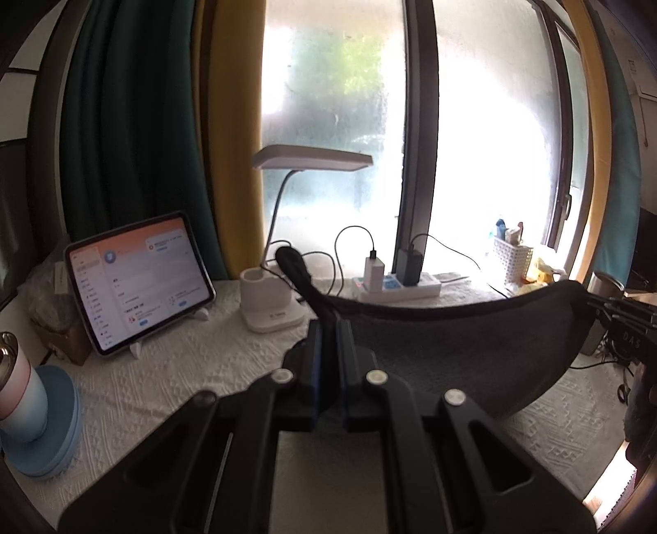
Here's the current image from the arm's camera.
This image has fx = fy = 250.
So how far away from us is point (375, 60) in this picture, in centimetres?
The depth of point (375, 60) is 48.9 centimetres.

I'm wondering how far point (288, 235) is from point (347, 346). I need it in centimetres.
The distance of point (347, 346) from point (288, 235) is about 57.9 centimetres.

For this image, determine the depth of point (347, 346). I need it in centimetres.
Point (347, 346) is at a depth of 9.4 centimetres.

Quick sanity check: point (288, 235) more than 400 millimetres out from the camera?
Yes

